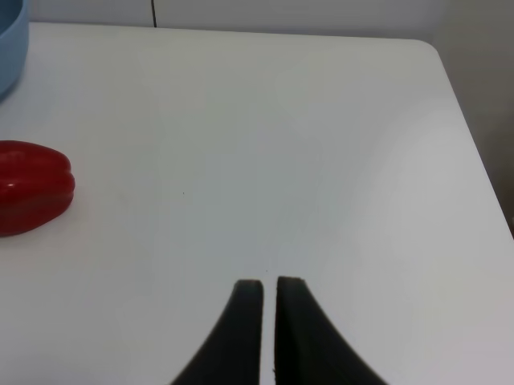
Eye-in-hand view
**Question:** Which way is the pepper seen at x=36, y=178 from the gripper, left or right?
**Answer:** left

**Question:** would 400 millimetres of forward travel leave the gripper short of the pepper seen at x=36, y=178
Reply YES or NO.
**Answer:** NO

